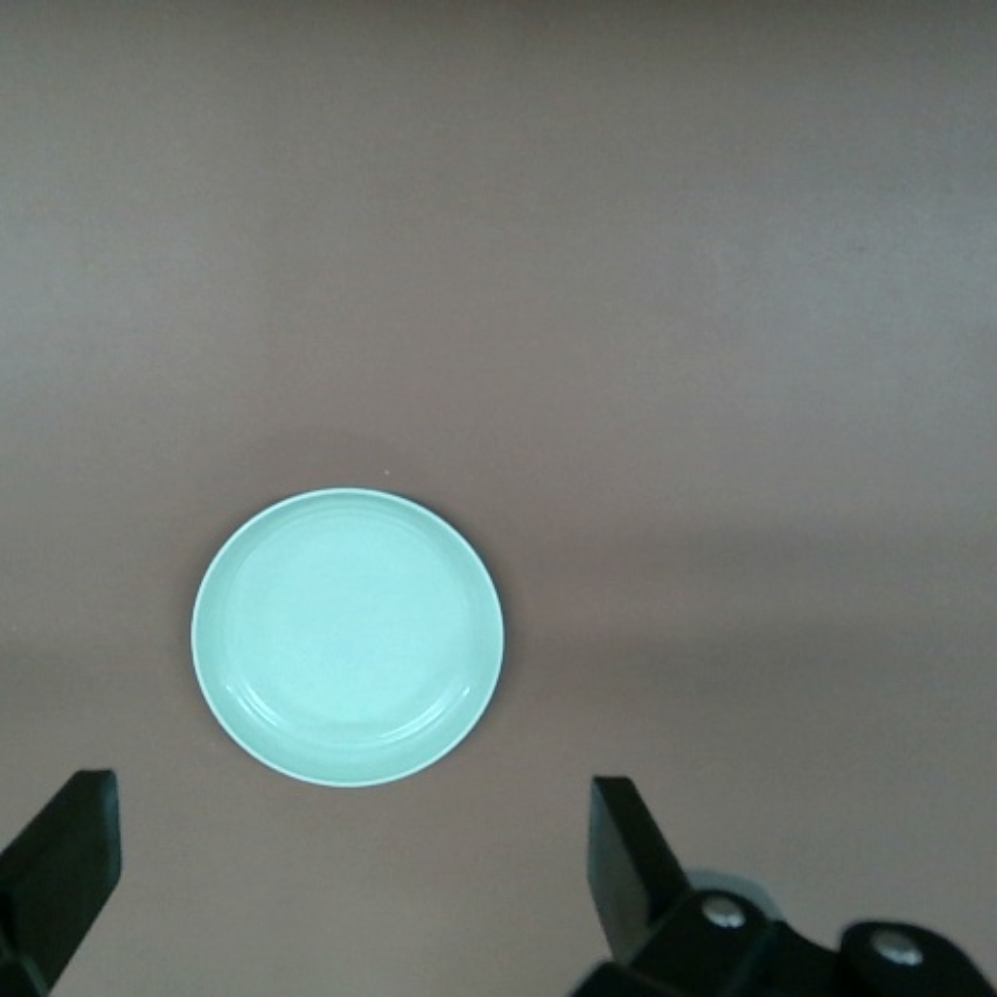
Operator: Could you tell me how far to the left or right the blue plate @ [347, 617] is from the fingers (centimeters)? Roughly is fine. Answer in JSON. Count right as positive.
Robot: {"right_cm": -3}
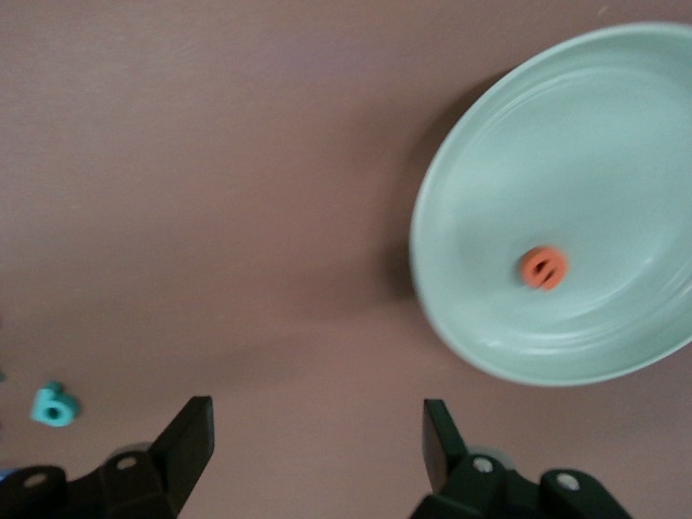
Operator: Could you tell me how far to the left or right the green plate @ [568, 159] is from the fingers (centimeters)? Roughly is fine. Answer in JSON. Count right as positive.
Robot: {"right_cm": 13}
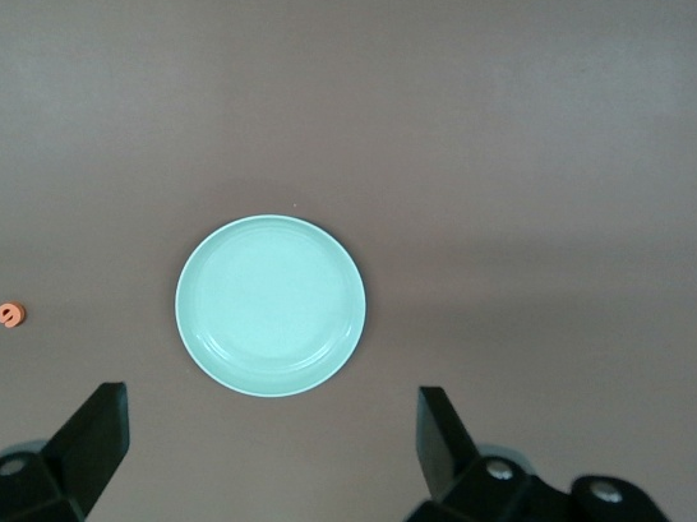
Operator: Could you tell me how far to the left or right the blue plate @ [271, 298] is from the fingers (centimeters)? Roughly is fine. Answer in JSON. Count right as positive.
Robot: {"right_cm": -3}
